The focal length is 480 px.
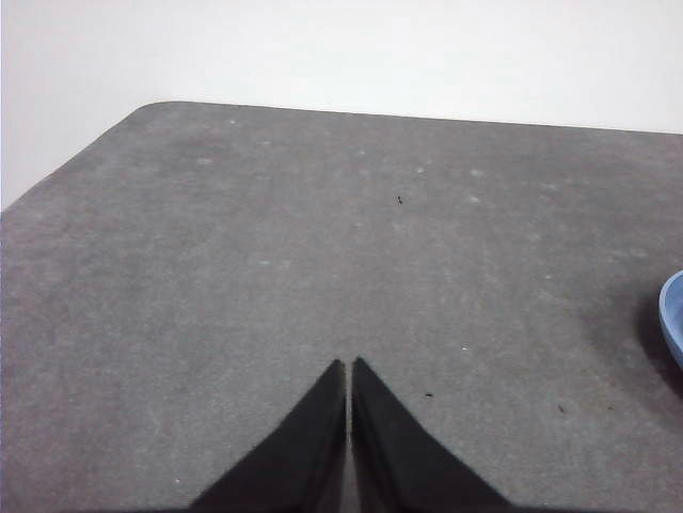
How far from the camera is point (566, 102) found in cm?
68.6

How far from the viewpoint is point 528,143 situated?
0.637 metres

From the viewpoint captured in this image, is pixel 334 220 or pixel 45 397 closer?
pixel 45 397

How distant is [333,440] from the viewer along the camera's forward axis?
0.095 meters

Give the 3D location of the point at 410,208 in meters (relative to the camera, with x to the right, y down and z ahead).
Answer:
(0.058, -0.046, 0.461)

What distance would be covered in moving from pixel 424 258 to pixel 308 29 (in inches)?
16.04

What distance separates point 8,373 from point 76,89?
0.555 m

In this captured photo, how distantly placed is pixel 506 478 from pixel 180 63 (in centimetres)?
64.9

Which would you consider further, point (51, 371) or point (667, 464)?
point (51, 371)

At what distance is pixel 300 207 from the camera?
0.448 m

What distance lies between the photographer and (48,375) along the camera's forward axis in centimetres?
26.6

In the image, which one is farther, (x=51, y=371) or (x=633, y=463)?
(x=51, y=371)

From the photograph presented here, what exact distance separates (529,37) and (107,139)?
54.5cm

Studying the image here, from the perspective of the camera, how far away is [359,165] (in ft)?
1.788

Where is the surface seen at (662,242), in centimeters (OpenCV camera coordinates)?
(28.1, -1.4, 43.7)

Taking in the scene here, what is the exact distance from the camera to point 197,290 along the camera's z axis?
33.6cm

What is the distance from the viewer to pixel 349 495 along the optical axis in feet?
0.727

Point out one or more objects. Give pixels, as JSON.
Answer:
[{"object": "blue plate", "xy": [672, 316]}]
